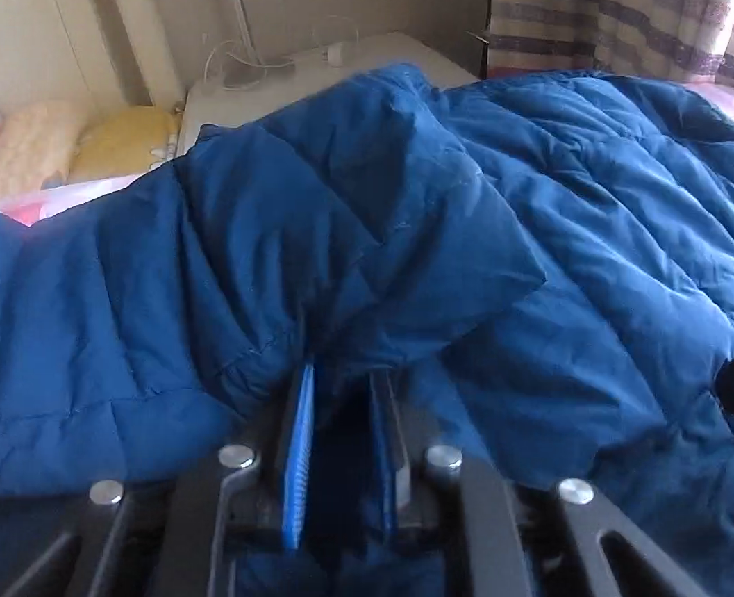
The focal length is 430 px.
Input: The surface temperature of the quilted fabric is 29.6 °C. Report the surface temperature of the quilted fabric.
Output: The surface temperature of the quilted fabric is 29.6 °C.
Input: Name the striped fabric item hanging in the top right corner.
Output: A curtain
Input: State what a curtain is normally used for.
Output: It is normally used to cover a window to block light or give privacy.
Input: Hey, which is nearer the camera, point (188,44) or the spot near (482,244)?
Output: spot near (482,244)
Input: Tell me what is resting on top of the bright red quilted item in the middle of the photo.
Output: The quilted item in the middle is blue, not red, and its own folded part lies on top.
